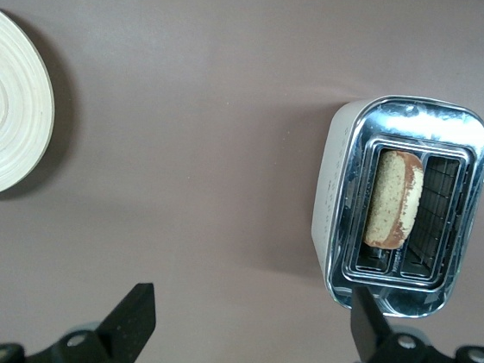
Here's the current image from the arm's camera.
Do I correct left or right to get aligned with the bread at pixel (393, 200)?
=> Right
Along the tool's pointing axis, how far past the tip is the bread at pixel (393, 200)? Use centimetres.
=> 17.3 cm
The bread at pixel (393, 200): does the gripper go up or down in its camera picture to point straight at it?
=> Up
